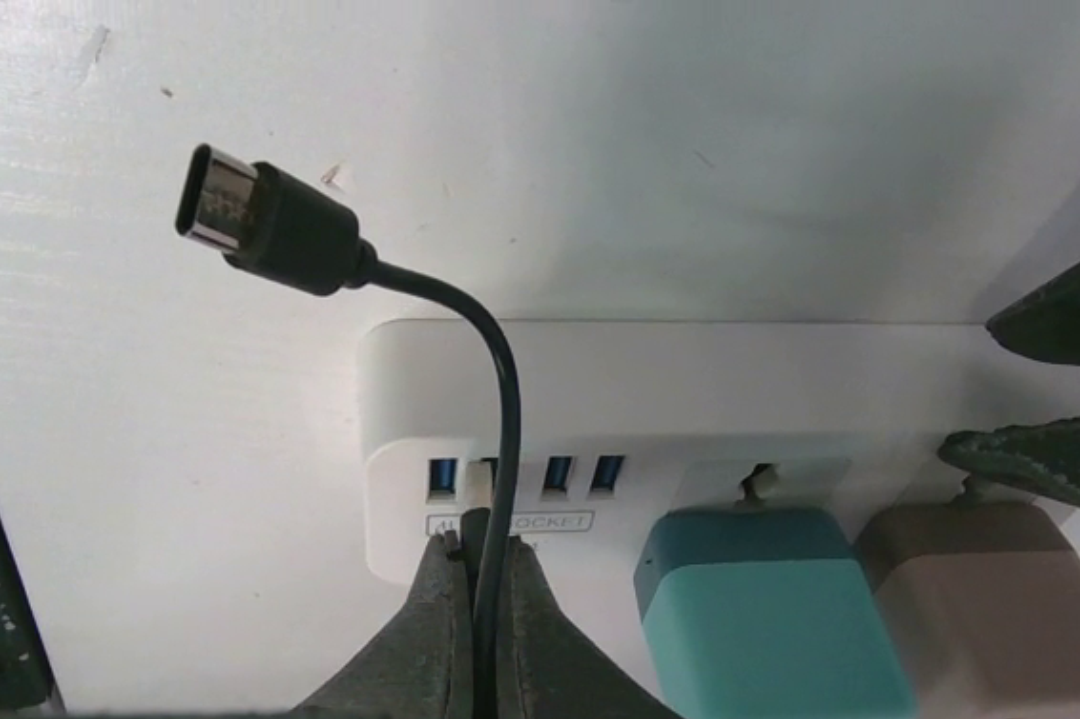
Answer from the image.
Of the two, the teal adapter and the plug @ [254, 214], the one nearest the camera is the plug.
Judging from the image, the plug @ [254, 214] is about 2 centimeters long.
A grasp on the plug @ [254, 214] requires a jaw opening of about 1 centimeter.
